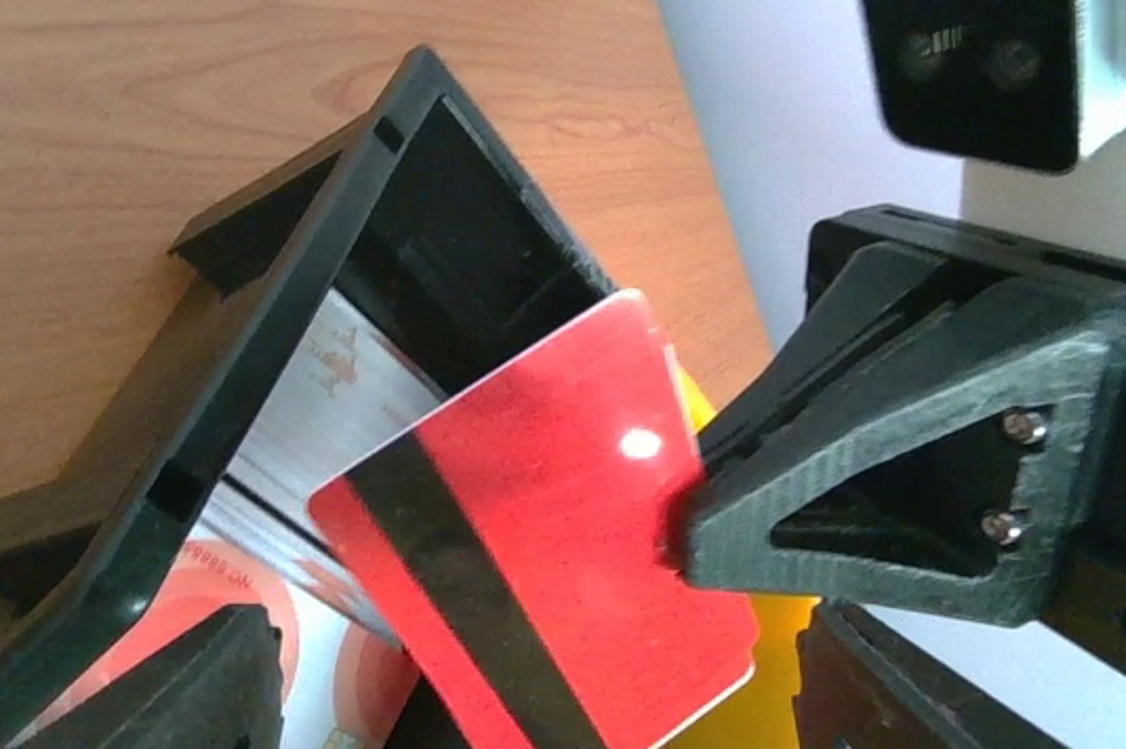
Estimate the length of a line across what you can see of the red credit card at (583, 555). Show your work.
True size: about 5.4 cm
Opposite edges: (421, 666), (703, 474)
Size in the image = sqrt((703 - 421)^2 + (666 - 474)^2) = 341 px
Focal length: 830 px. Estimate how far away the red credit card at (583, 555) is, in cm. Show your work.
Distance from the camera = focal length * true size / size in the image = 830 * 5.4 / 341 = 13.1 cm
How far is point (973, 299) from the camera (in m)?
0.147
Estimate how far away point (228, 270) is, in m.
0.209
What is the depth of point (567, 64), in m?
0.430
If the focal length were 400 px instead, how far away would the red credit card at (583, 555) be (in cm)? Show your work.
Distance from the camera = focal length * true size / size in the image = 400 * 5.4 / 341 = 6.3 cm
